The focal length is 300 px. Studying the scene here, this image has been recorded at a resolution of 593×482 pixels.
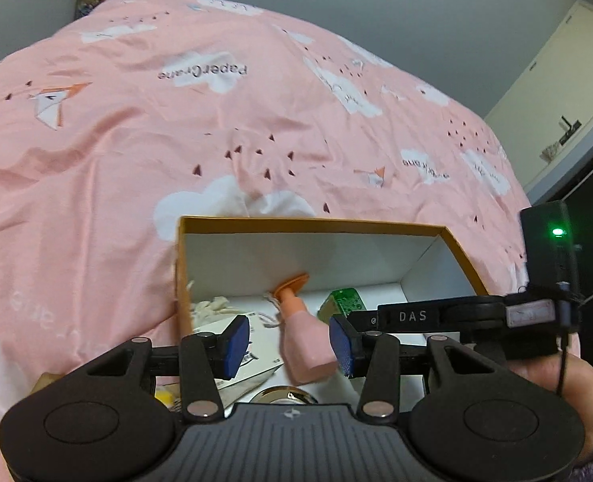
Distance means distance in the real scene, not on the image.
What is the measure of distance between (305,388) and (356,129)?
1.648ft

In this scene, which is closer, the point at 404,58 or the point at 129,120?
the point at 129,120

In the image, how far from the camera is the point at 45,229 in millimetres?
213

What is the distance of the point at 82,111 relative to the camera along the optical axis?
12.31 inches

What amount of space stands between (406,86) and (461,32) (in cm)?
132.8

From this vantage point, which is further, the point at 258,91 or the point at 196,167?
the point at 258,91

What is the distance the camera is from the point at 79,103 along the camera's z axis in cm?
32.1

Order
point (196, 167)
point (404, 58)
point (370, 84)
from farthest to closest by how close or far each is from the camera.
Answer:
point (404, 58) > point (370, 84) > point (196, 167)

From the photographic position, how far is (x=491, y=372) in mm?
65

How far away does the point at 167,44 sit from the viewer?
0.469 metres

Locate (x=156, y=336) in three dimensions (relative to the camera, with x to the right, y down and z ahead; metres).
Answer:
(-0.129, 0.087, 0.243)

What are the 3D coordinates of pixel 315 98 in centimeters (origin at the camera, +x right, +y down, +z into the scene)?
(3.9, -28.0, 54.2)

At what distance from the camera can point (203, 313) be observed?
253 millimetres

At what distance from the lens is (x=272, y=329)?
288 millimetres

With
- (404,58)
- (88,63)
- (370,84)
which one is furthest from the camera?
(404,58)

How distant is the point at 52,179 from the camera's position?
9.44 inches

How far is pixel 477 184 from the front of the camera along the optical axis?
73.6cm

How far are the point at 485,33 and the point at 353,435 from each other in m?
2.534

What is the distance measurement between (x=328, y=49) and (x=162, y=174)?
2.680 ft

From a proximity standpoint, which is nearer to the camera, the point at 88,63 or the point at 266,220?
the point at 266,220

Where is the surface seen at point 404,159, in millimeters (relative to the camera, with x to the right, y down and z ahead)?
(244, -186, 628)

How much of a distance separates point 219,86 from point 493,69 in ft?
7.780

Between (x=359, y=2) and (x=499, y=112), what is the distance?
146.8 centimetres
